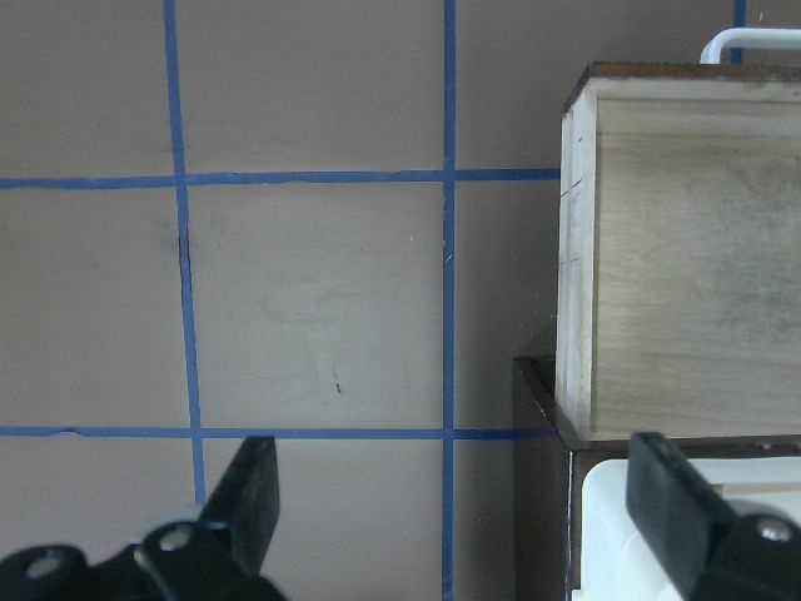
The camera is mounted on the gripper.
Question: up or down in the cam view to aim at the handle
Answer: up

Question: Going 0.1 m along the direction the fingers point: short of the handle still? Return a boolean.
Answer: true

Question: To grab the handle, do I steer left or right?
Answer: right

